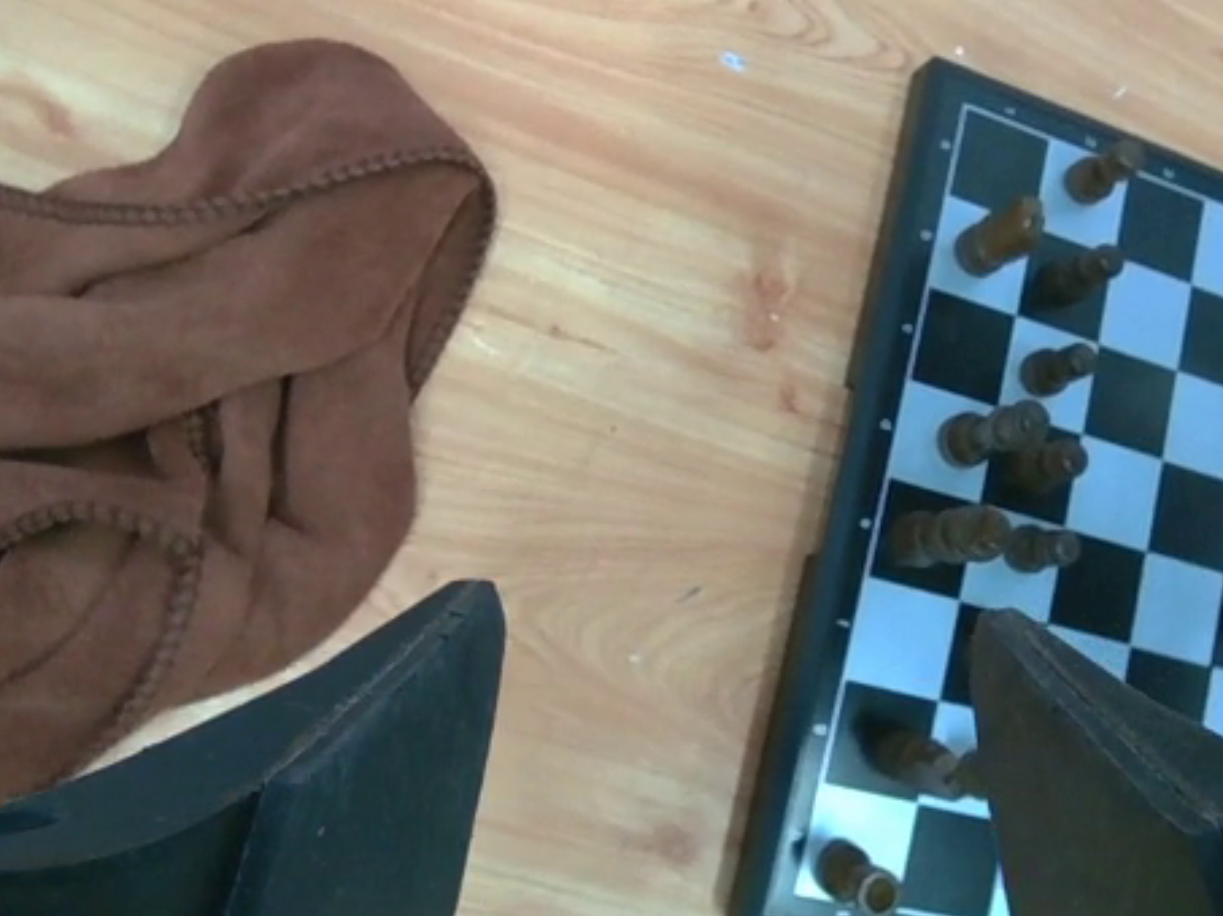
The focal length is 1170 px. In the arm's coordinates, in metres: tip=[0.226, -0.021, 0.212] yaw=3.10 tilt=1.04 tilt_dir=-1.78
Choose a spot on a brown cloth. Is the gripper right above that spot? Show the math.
Brown cloth: pixel (63, 506)
Where the gripper would land: (546, 634)
Gap right in the picture ~ -0.116 m
Gap up in the picture ~ 0.025 m
Picture right, in the arm's axes = (cos(yaw), sin(yaw)) = (cos(3.10), sin(3.10)) = (-0.999, 0.042)
Picture up, in the arm's axes = (-sin(yaw), cos(yaw)) = (-0.042, -0.999)
Move = gap right * picture right + gap up * picture up = -0.116 * (-0.999, 0.042) + 0.025 * (-0.042, -0.999) = (0.115, -0.030) m
New position = tip + move = (0.226, -0.021) + (0.115, -0.030) = (0.341, -0.051) m
Distance to move = sqrt(0.115**2 + (-0.030)**2) = 0.119 m
Lined up (within 0.02 m)? 0.119 >= 0.02, so no
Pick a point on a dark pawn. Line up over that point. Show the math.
Dark pawn: pixel (1008, 428)
Where the gripper would land: (546, 634)
Gap right in the picture ~ 0.120 m
Gap up in the picture ~ 0.060 m
Picture right, in the arm's axes = (cos(yaw), sin(yaw)) = (cos(3.10), sin(3.10)) = (-0.999, 0.042)
Picture up, in the arm's axes = (-sin(yaw), cos(yaw)) = (-0.042, -0.999)
Move = gap right * picture right + gap up * picture up = 0.120 * (-0.999, 0.042) + 0.060 * (-0.042, -0.999) = (-0.122, -0.055) m
New position = tip + move = (0.226, -0.021) + (-0.122, -0.055) = (0.104, -0.076) m
Distance to move = sqrt((-0.122)**2 + (-0.055)**2) = 0.134 m
Lined up already (within 0.02 m)? 0.134 >= 0.02, so no
